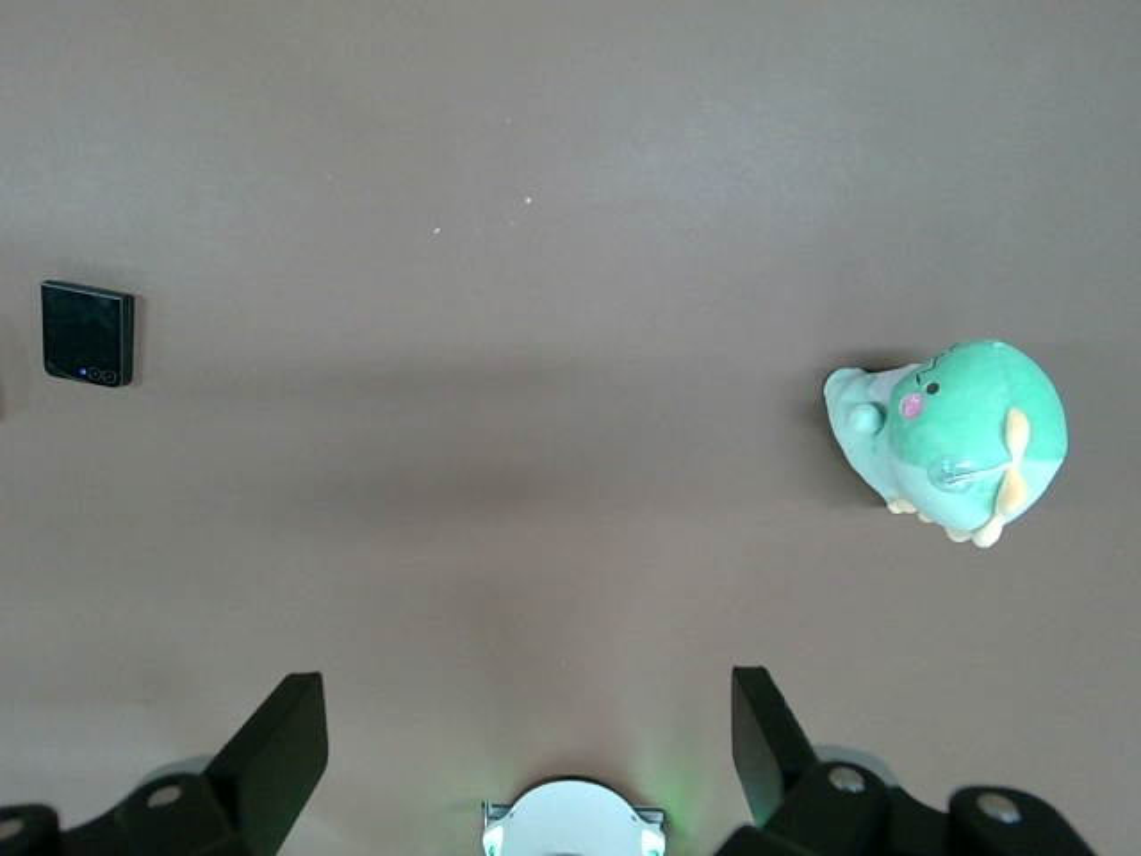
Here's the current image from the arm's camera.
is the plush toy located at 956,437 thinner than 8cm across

No

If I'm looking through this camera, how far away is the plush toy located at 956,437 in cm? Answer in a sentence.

Looking through the camera, the plush toy located at 956,437 is about 42.4cm away.

